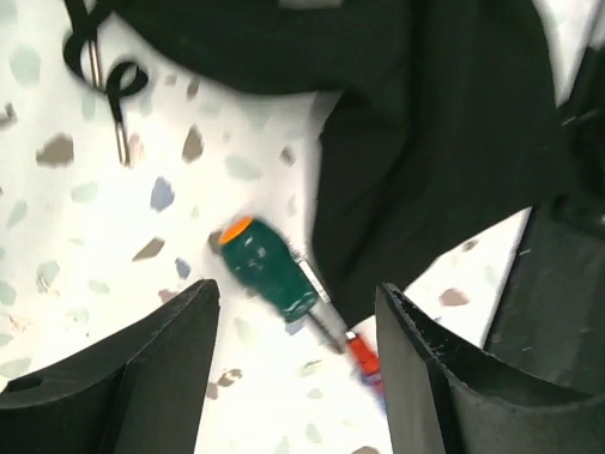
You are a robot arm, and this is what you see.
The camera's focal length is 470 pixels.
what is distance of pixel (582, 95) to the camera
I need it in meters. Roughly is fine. 0.31
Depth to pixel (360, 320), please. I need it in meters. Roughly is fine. 0.26
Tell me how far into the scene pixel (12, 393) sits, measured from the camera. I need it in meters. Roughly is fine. 0.07
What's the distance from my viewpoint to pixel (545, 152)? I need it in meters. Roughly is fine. 0.29
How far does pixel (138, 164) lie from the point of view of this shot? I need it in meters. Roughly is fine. 0.25
